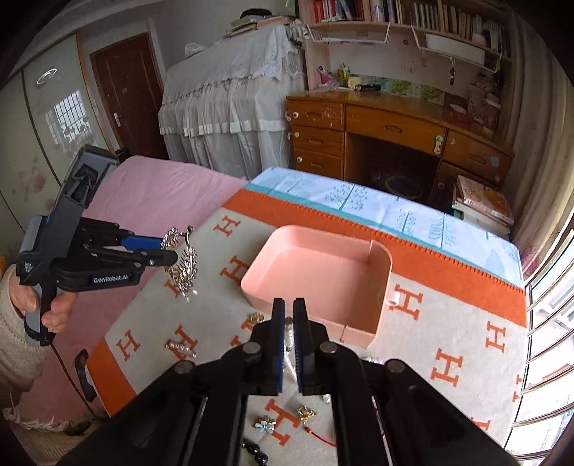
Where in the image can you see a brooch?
(257, 317)

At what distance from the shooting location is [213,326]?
0.926ft

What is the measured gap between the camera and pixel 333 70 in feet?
3.629

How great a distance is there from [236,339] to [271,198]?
299mm

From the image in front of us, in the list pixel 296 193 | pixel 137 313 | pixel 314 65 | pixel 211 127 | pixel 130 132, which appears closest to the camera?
pixel 137 313

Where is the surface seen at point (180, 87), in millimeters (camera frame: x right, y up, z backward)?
(-935, 1392, -1366)

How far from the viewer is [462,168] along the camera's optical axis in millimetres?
690

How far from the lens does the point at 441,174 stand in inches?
30.71

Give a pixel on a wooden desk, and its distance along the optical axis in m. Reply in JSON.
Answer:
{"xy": [395, 129], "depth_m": 0.796}

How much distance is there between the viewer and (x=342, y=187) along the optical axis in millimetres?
463

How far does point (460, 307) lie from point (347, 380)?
30.0 centimetres

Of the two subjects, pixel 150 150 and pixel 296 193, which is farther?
pixel 150 150

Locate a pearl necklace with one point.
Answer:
(289,344)

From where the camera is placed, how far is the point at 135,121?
210.2 cm

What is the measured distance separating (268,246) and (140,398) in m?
0.274

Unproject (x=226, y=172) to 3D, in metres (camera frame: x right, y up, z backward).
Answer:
(-0.459, 0.565, -1.545)

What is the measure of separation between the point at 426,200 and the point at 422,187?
12.1cm

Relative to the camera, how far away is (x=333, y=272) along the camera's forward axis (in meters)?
0.316

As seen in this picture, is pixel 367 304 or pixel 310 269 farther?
pixel 310 269

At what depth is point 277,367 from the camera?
2.90 inches
